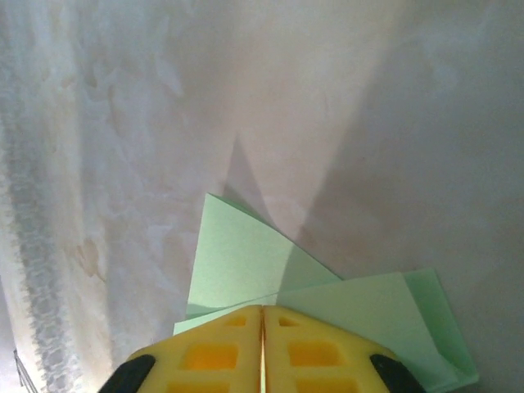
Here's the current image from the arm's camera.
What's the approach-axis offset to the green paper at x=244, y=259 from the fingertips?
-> 0.010 m
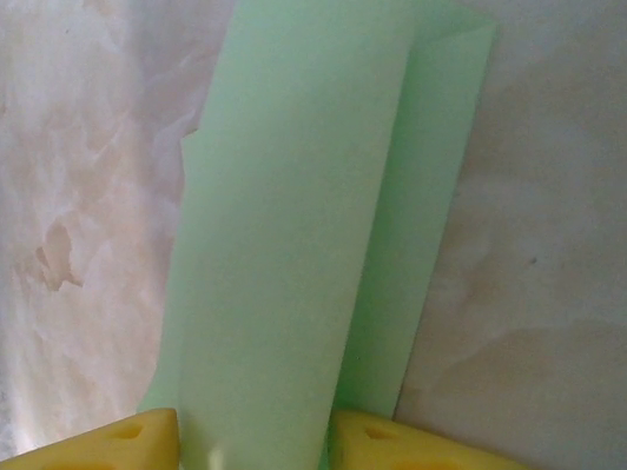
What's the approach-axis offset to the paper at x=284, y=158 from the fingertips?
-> 0.012 m
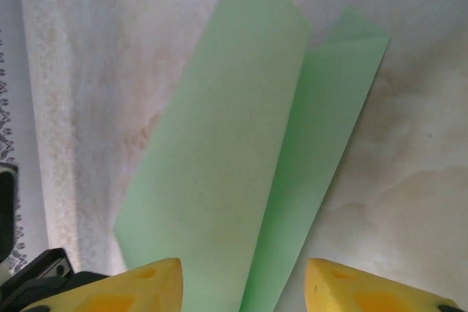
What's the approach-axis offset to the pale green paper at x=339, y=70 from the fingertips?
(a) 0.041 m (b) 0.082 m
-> (a)
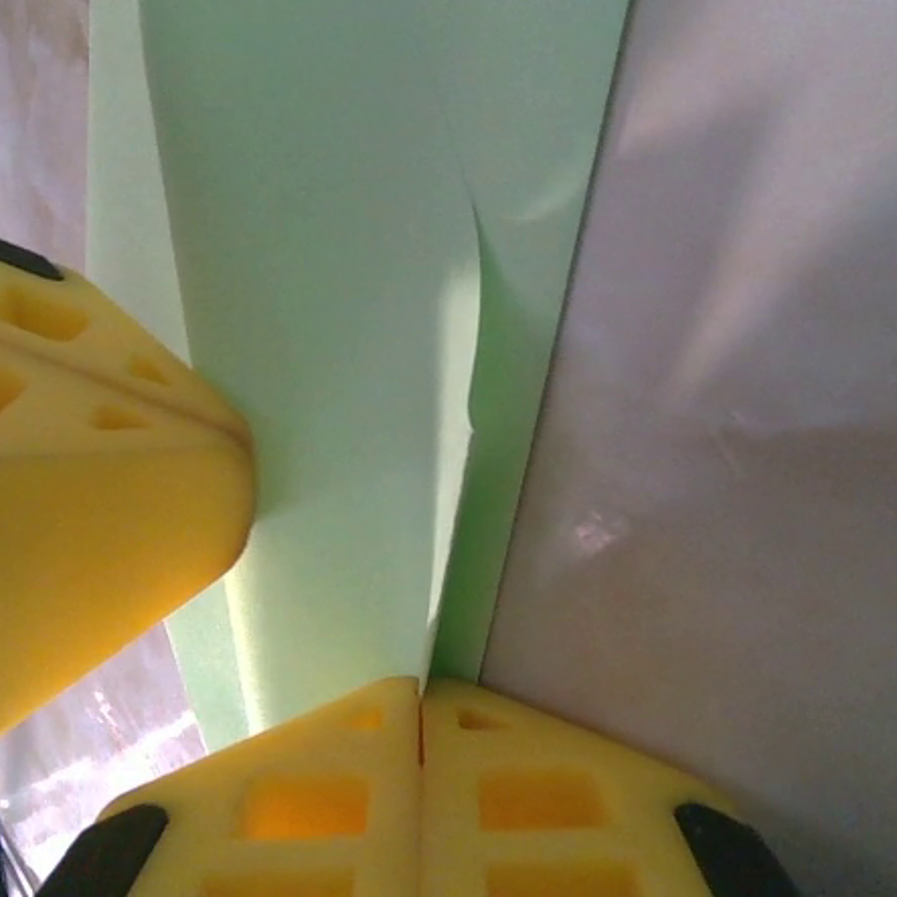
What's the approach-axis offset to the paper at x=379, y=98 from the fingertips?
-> 0.017 m
